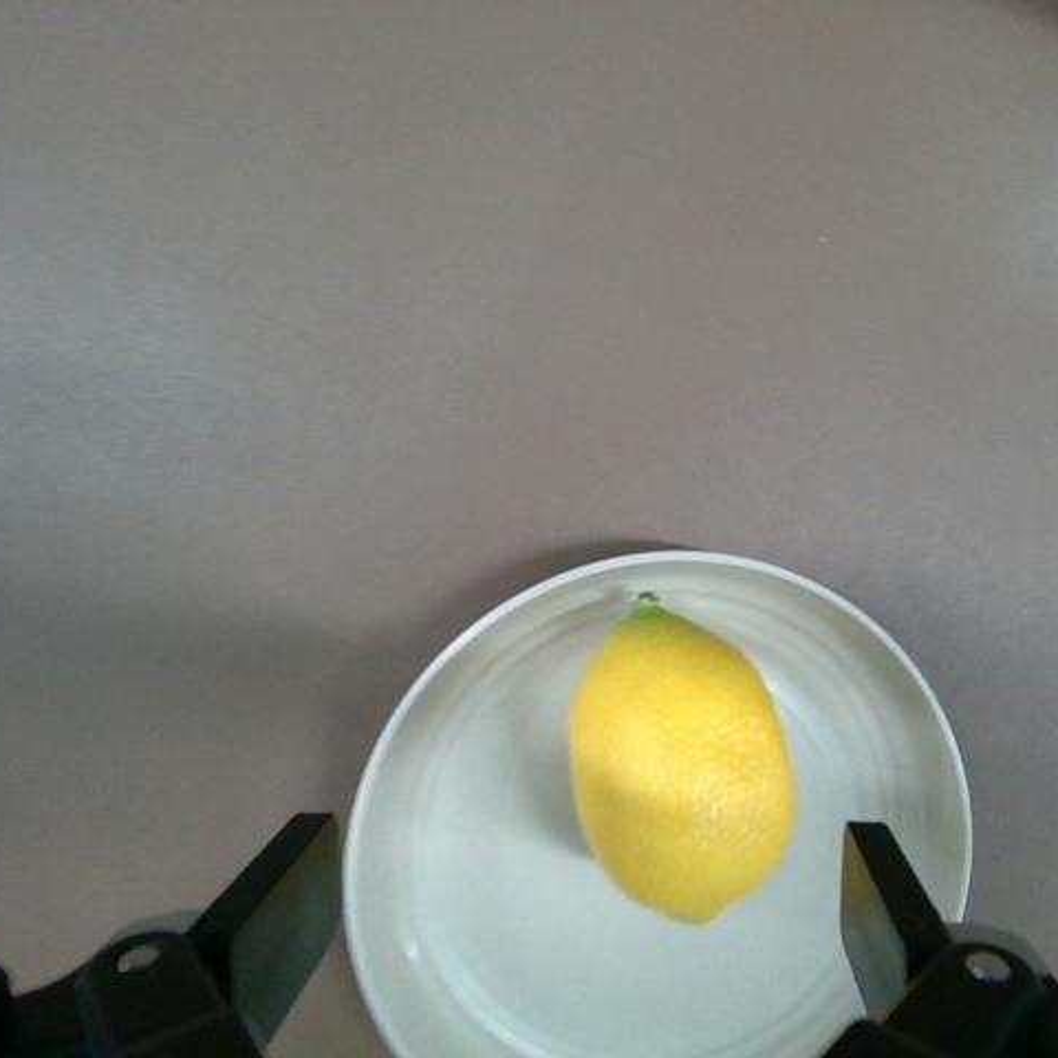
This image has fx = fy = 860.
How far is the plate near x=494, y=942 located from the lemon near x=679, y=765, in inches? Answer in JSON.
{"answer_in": 4}
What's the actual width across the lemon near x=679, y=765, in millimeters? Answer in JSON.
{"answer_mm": 70}
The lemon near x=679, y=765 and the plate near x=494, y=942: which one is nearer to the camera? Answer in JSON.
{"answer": "lemon"}
